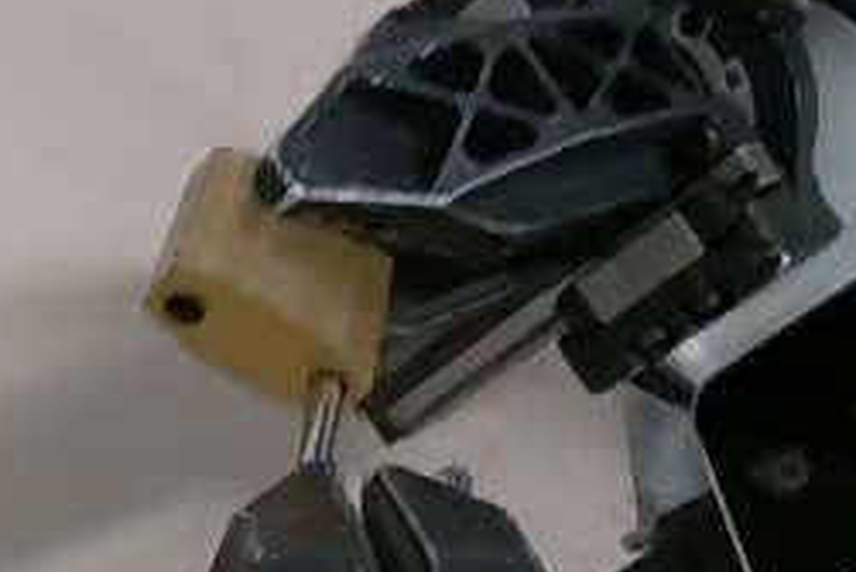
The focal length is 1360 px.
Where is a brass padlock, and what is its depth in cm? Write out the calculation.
Location: (275, 299)
Opposite edges: (172, 229), (381, 333)
Span in the image = sqrt((381 - 172)^2 + (333 - 229)^2) = 233 px
Real span ≈ 2.3 cm
Depth = focal length * real span / span in the image = 1360 * 2.3 / 233 = 13.4 cm
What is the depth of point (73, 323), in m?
0.284
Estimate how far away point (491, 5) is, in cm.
17.7
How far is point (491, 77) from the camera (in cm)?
14.3
